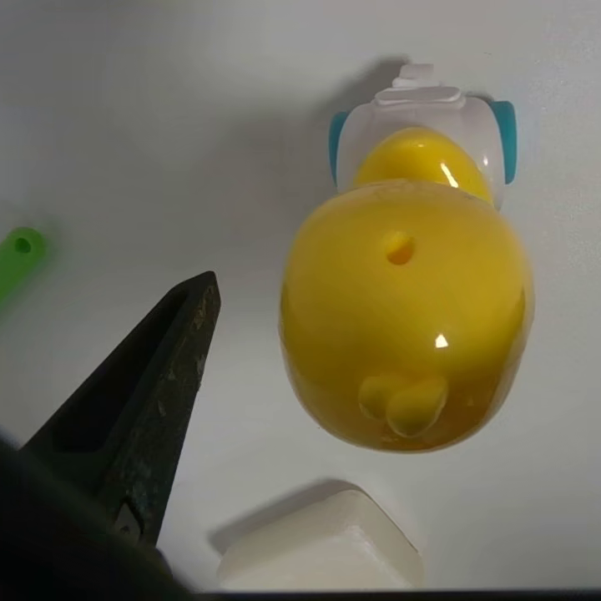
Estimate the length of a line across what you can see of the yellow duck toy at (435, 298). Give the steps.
Physical size ~ 4.2 cm
Endpoints: (289, 255), (528, 326)
Size in the image = sqrt((528 - 289)**2 + (326 - 255)**2) = 249 px
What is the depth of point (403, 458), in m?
0.241
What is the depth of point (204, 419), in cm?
24.8
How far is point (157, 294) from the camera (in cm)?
22.3
